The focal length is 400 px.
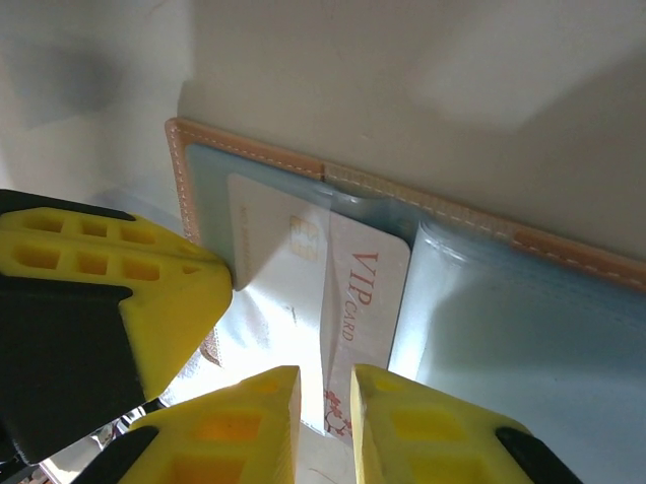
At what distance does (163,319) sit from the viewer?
0.103 meters

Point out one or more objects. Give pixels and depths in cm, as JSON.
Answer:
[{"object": "credit card", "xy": [272, 243], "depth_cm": 11.1}]

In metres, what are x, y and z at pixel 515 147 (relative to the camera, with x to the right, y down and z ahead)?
(0.033, -0.016, 0.068)

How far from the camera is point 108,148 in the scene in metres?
0.156

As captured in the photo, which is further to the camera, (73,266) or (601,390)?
(73,266)

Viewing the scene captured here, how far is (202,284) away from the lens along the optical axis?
115mm

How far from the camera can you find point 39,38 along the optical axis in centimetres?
14.7

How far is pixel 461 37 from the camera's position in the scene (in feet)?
0.214

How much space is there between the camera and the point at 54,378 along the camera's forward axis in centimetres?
9.5

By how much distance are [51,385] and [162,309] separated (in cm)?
3.0

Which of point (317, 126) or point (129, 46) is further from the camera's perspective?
point (129, 46)

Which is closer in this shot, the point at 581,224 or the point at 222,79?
the point at 581,224

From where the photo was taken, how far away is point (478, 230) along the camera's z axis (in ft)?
0.256

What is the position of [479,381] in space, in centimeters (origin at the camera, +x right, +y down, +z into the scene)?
(3.5, 3.1, 8.9)

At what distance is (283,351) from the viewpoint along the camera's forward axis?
0.133 m

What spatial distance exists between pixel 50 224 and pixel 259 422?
90 millimetres

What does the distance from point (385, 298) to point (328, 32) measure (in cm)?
5.9
